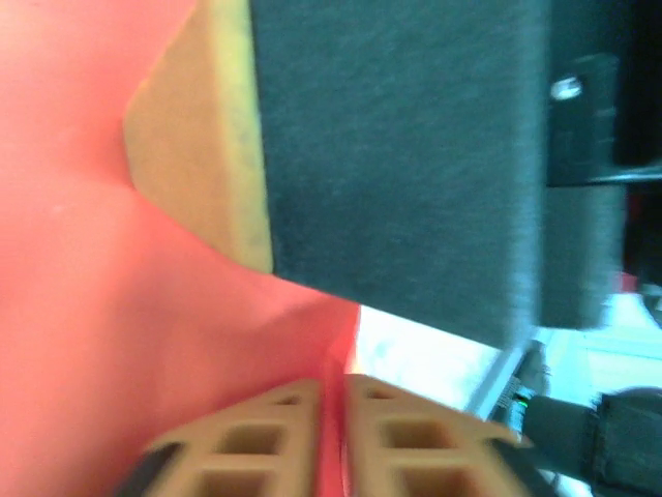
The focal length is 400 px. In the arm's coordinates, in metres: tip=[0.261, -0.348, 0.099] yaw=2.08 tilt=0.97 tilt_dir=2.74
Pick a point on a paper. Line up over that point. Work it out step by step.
Paper: at (104, 312)
Where the gripper would land: (330, 393)
Error right in the image ≈ -0.044 m
Error up in the image ≈ 0.020 m
Image right, in the arm's axes = (cos(yaw), sin(yaw)) = (cos(2.08), sin(2.08)) = (-0.487, 0.873)
Image up, in the arm's axes = (-sin(yaw), cos(yaw)) = (-0.873, -0.487)
Move = error right × image right + error up × image up = -0.044 × (-0.487, 0.873) + 0.020 × (-0.873, -0.487) = (0.004, -0.048) m
New position = tip + move = (0.261, -0.348) + (0.004, -0.048) = (0.265, -0.396) m
Distance to move = √(0.004² + (-0.048)²) = 0.048 m
Already lined up (within 0.02 m)? 0.048 ≥ 0.02, so no
